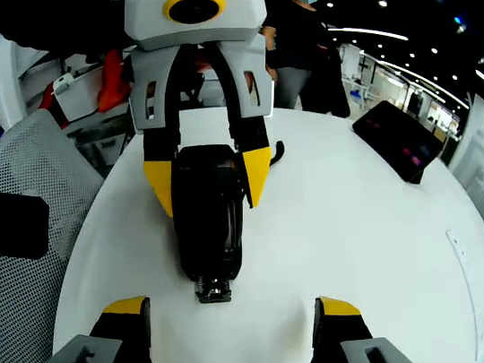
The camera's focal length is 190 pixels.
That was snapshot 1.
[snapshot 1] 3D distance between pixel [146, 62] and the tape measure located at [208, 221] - 119 millimeters
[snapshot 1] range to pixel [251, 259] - 157 millimeters
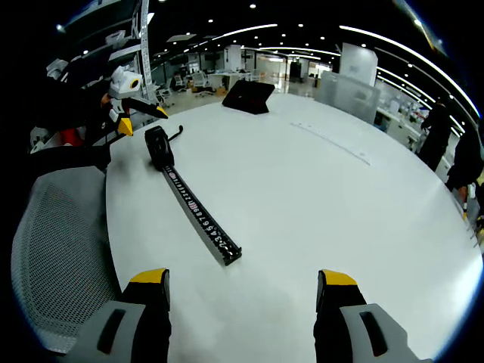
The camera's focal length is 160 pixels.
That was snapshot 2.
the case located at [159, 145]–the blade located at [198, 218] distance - 193 millimeters
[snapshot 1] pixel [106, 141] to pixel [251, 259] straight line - 1479 millimeters
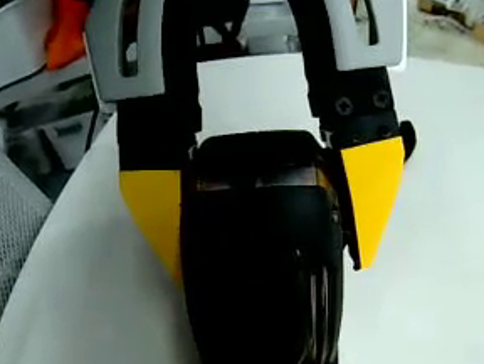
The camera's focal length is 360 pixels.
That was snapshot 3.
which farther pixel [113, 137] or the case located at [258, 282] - Pixel [113, 137]
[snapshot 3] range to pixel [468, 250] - 169 millimeters
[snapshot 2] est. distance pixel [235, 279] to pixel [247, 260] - 27 millimeters
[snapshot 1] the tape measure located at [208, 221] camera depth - 111 millimeters
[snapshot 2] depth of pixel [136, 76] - 239 millimeters
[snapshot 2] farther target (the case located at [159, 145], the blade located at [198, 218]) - The case
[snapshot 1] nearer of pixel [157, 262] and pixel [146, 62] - Pixel [146, 62]
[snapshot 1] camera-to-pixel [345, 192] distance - 234 millimeters
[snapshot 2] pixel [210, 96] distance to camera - 3465 millimeters
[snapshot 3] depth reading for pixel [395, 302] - 151 millimeters
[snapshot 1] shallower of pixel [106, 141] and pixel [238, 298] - Pixel [238, 298]
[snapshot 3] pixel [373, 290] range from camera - 158 millimeters
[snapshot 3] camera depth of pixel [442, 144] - 255 millimeters
